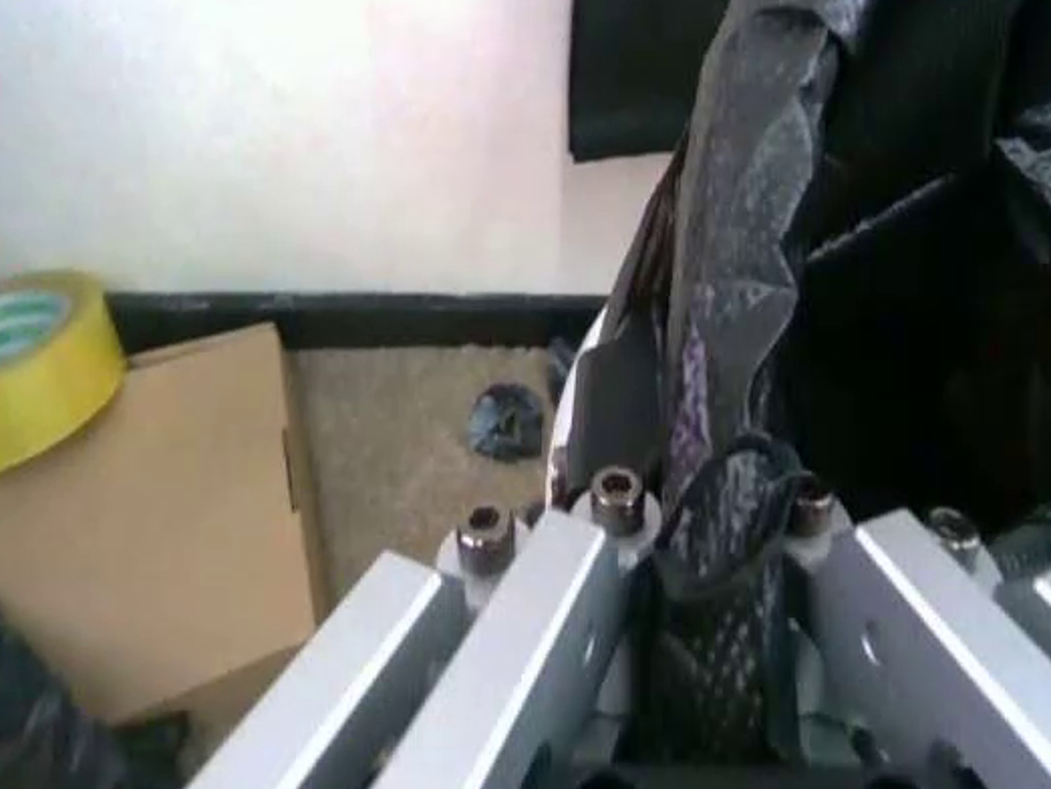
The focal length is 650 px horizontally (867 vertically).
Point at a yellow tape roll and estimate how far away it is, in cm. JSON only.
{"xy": [47, 353], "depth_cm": 38.4}
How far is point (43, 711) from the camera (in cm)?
32.7
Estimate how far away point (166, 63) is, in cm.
35.9
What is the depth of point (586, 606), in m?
0.08
